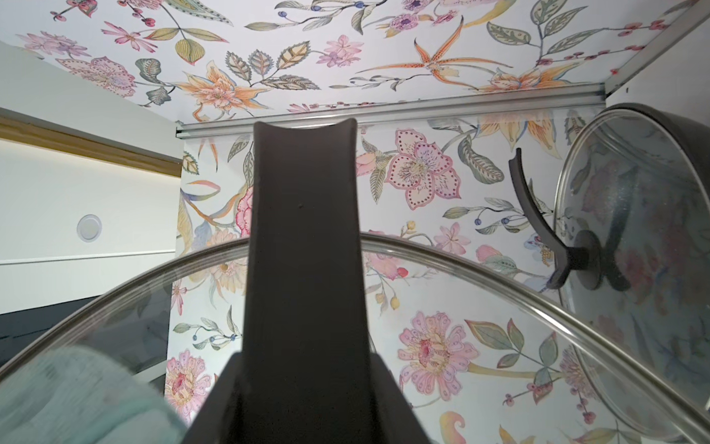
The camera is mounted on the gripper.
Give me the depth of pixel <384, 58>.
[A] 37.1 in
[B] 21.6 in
B
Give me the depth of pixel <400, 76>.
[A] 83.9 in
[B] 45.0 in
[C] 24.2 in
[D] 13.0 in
C
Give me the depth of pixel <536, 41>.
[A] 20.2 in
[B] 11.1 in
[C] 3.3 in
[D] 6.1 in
A
